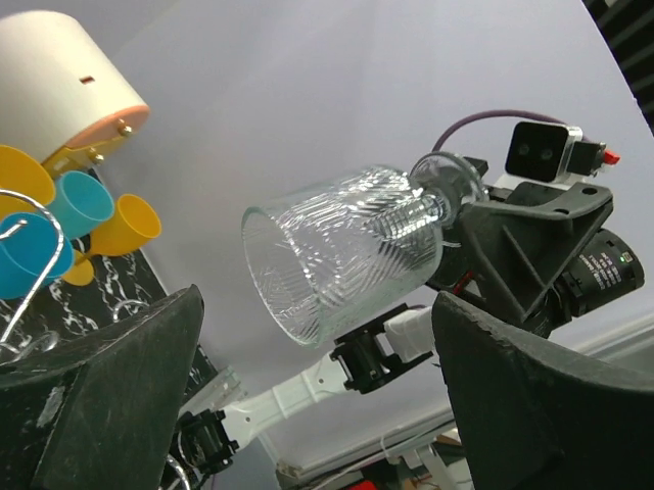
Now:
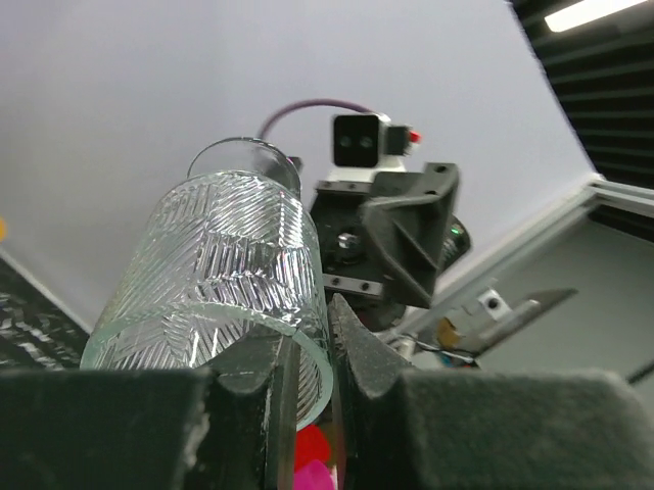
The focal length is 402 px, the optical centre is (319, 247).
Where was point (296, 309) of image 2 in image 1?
moved
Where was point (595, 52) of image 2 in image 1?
out of view
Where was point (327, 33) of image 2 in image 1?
[452, 109]
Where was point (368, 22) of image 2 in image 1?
[492, 104]
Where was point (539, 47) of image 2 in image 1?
out of view
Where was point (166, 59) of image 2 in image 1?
[309, 117]
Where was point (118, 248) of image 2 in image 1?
[232, 267]
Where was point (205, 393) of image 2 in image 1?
on the gripper
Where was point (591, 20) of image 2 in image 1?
out of view
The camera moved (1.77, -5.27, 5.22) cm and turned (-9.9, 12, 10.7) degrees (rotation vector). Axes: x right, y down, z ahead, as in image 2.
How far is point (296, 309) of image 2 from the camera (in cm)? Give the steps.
Match in image 1: it moved, so can't triangulate
Depth ≈ 10.6 cm
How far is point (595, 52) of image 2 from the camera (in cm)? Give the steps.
Match in image 1: out of view, so can't triangulate
Depth ≈ 217.6 cm
